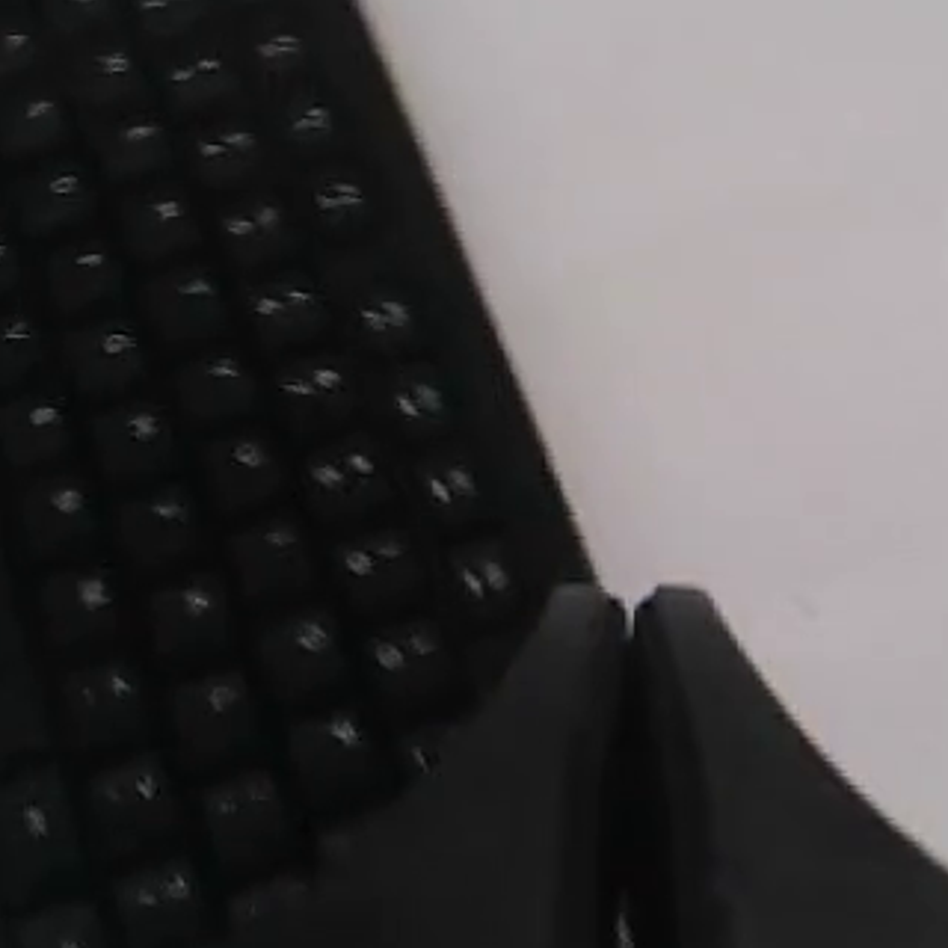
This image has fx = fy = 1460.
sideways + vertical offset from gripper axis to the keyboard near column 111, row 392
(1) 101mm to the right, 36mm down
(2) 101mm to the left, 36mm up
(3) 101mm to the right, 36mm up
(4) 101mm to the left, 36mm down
4
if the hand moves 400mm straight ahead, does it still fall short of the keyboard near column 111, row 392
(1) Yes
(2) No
2
